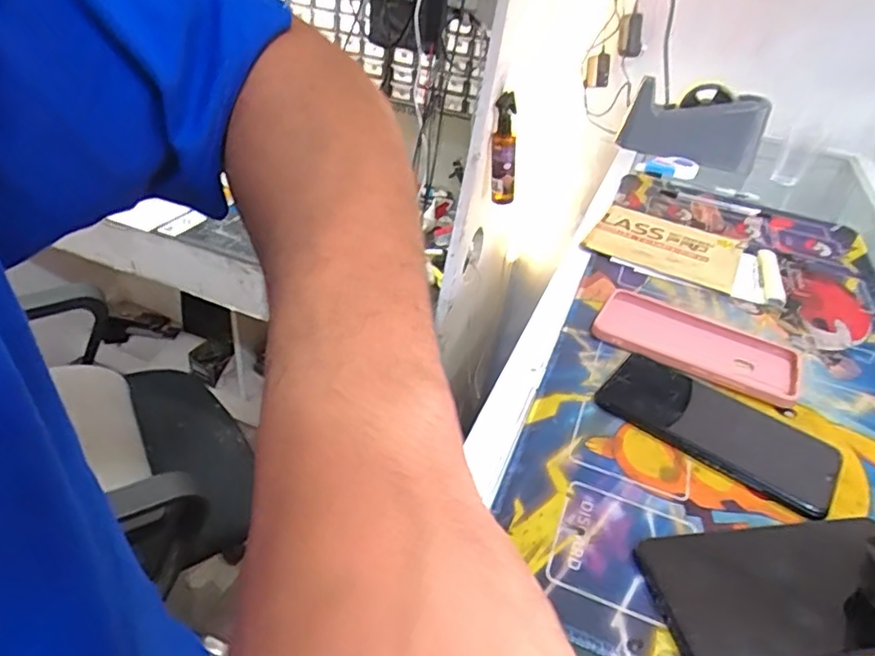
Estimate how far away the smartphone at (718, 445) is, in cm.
42.8
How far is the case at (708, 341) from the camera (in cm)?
51.4
